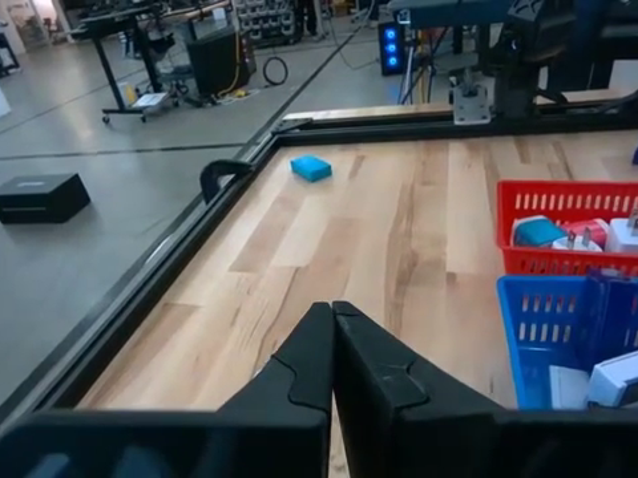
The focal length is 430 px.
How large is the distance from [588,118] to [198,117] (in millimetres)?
3587

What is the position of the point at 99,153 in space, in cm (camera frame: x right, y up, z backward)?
(-178.7, 69.6, -338.4)

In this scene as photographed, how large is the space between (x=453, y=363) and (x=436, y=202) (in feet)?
0.78

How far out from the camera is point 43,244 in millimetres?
2272

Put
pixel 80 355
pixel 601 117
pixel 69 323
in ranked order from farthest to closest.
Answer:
pixel 69 323
pixel 601 117
pixel 80 355

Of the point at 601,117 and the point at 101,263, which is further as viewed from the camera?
the point at 101,263

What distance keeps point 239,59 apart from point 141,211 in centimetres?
204.8

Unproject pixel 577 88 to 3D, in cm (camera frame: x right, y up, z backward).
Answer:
(51.3, 30.0, -88.5)

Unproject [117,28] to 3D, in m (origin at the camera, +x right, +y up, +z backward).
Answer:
(-1.620, 1.695, -3.357)

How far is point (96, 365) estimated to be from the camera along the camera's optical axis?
0.35 m

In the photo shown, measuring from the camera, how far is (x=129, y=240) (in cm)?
217.1

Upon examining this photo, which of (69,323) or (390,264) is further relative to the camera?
(69,323)

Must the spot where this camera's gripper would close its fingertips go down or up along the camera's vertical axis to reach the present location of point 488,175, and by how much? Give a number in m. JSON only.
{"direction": "up", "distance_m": 0.098}

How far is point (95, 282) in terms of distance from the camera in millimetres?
1907

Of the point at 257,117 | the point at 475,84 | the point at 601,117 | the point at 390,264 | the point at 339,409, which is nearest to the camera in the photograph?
the point at 339,409

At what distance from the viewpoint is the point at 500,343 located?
32.9cm

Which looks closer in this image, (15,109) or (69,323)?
(69,323)

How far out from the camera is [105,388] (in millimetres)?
338

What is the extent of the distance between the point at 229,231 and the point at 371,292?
0.21m

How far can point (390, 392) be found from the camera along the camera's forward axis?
0.06m

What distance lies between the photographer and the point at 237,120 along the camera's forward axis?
11.582 feet

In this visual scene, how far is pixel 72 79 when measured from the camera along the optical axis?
16.708ft

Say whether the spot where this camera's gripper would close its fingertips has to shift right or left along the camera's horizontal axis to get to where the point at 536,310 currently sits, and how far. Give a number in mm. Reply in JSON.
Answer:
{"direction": "right", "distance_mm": 147}

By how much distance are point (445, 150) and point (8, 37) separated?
6.31 meters

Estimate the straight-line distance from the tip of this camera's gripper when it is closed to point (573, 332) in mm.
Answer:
263

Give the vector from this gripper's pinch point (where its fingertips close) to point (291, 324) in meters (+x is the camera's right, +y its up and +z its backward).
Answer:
(-0.027, -0.055, -0.264)

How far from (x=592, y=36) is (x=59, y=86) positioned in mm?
5713
